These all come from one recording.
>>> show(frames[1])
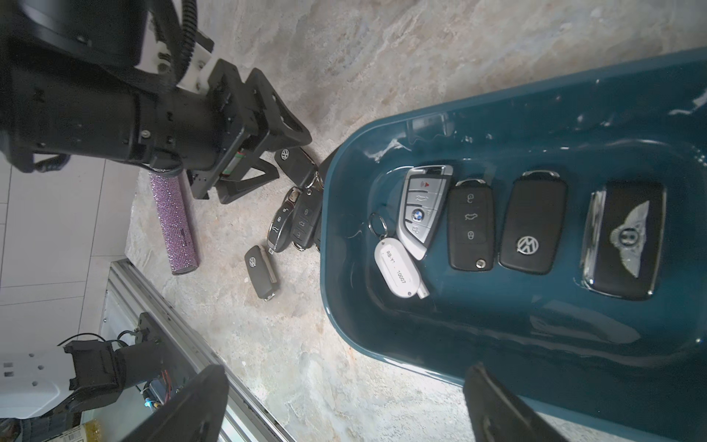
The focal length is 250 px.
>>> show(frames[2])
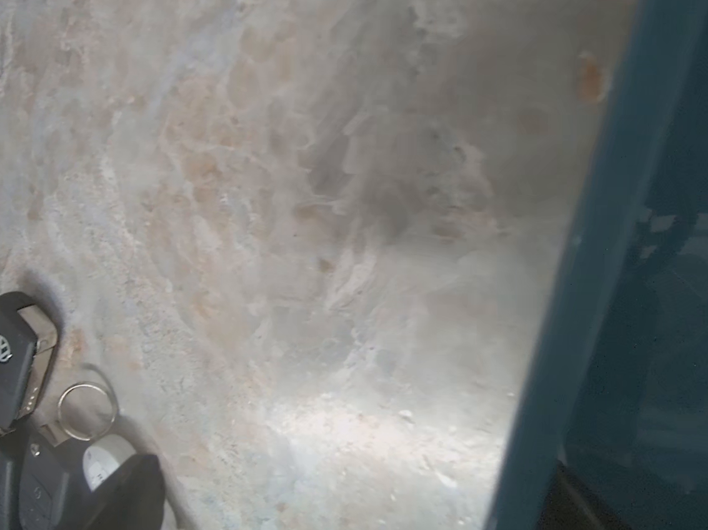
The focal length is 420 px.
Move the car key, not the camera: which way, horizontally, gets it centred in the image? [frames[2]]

right

